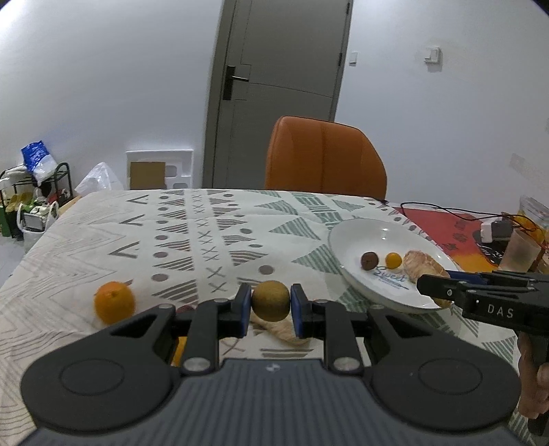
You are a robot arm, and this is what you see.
what depth is pixel (97, 283) at
Report lengths in centimetres. Tell me briefly.
Close to 23.0 cm.
Camera distance of pixel (175, 234) in centimetres? Tell me briefly.
The camera is 34.7 cm from pixel (175, 234).
If I'm looking through this camera, how far away is pixel (222, 134) in centimetres? Tell me briefly.
156.9 cm, roughly.
Tell me the distance between pixel (175, 234) and pixel (436, 256). Report lengths in centimetres. Tell me briefly.
They're about 39.9 cm apart.
Along the viewing direction, how far away is pixel (471, 249) in centimetres? Tell me briefly.
It's roughly 47.2 cm from the lens.
